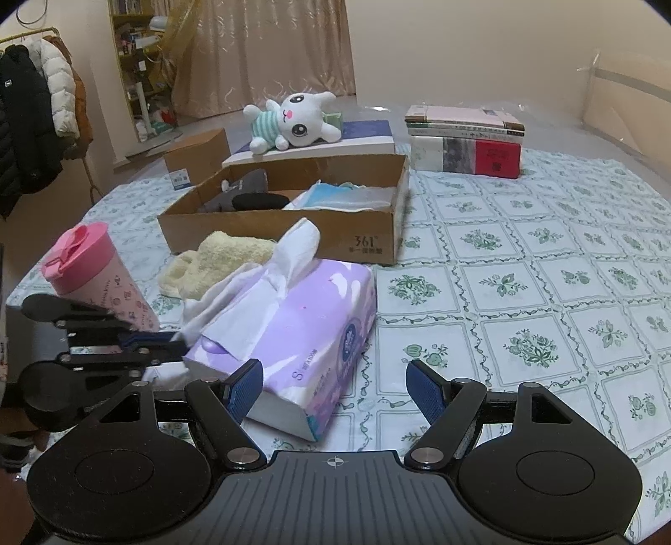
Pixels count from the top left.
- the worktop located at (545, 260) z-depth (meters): 0.320
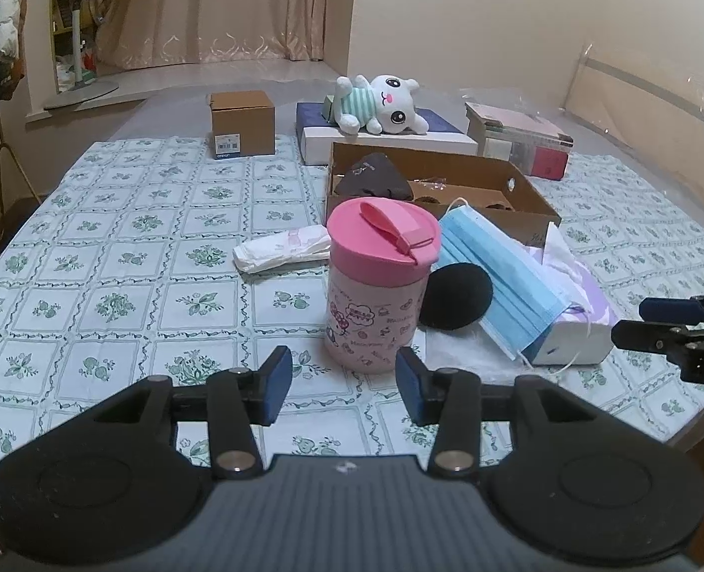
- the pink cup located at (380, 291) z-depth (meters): 0.279
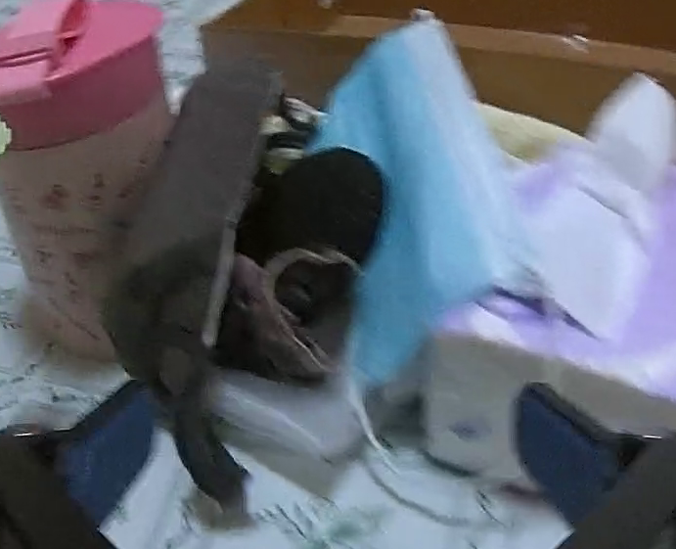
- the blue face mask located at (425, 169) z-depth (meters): 0.267
